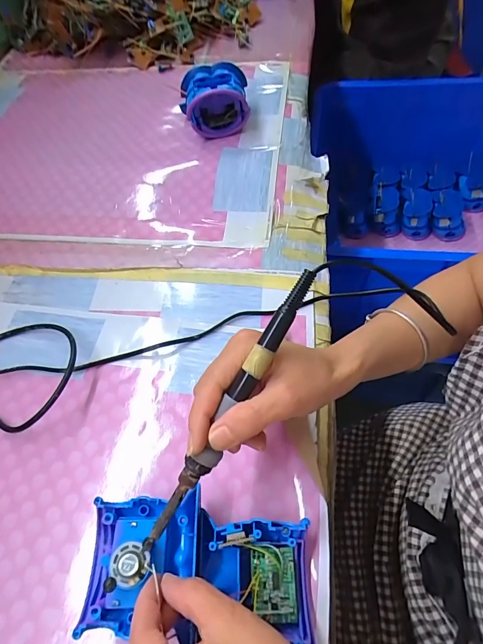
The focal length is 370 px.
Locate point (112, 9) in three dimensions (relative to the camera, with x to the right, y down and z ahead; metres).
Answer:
(-0.212, -0.516, 0.614)

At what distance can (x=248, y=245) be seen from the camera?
44.3 centimetres

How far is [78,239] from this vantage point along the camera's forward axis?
0.469 meters

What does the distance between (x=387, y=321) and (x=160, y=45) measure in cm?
62.7

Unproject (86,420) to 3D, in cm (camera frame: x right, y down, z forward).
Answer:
(-14.5, 9.2, 34.8)

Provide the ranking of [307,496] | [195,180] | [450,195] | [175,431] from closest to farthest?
1. [307,496]
2. [175,431]
3. [195,180]
4. [450,195]

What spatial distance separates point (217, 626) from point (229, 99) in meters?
0.531

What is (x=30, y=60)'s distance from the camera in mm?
707

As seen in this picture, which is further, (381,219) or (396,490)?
(381,219)

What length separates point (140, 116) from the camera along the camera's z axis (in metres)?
0.566

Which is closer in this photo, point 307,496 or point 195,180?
point 307,496

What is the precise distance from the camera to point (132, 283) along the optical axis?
1.388ft

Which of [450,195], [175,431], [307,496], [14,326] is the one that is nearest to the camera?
[307,496]

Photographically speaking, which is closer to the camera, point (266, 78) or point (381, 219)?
point (266, 78)

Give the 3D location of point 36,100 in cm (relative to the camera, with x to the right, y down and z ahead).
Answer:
(-34.6, -37.3, 62.7)

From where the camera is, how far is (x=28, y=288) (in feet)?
1.419

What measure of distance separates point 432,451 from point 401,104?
28.79 inches

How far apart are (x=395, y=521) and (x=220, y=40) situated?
807 millimetres

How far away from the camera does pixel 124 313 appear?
1.322 ft

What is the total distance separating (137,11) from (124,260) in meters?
0.480

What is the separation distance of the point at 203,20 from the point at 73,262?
51.8 centimetres

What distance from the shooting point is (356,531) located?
43.8cm

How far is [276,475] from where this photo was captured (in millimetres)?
305
